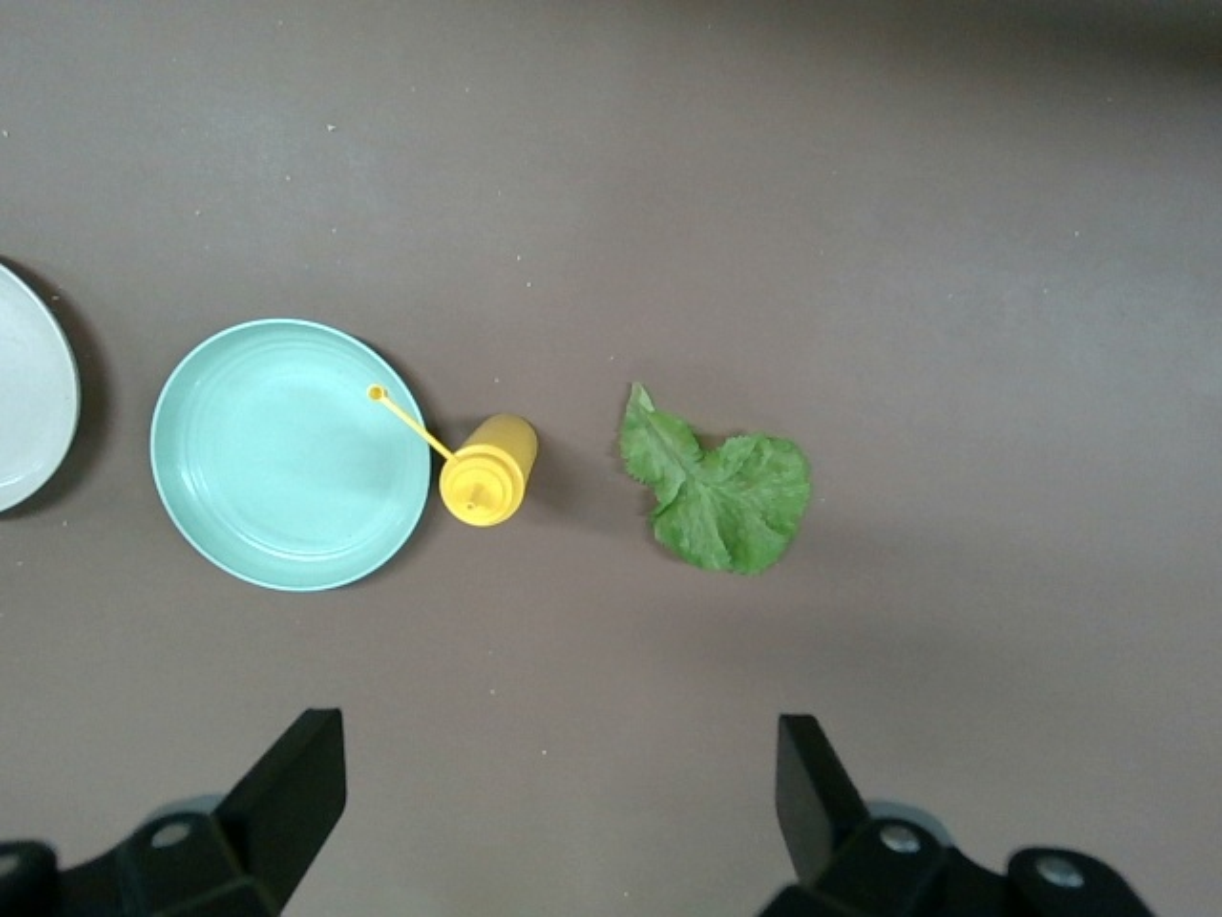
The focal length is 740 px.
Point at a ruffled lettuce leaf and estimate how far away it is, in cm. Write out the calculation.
Pixel: (724, 501)
Opposite edges: (623, 459), (799, 524)
Size in the image = sqrt((799 - 623)^2 + (524 - 459)^2) = 188 px
Real size ≈ 14.4 cm
Distance = focal length * real size / size in the image = 740 * 14.4 / 188 = 56.7 cm
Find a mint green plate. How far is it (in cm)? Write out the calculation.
Pixel: (285, 455)
Opposite edges: (233, 327), (342, 584)
Size in the image = sqrt((342 - 233)^2 + (584 - 327)^2) = 279 px
Real size ≈ 19.9 cm
Distance = focal length * real size / size in the image = 740 * 19.9 / 279 = 52.8 cm
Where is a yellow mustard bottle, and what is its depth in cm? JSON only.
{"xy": [489, 472], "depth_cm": 40.4}
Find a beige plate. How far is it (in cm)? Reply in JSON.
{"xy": [21, 411], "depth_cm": 53.3}
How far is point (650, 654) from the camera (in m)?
0.59
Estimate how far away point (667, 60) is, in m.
0.51
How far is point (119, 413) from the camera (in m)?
0.54
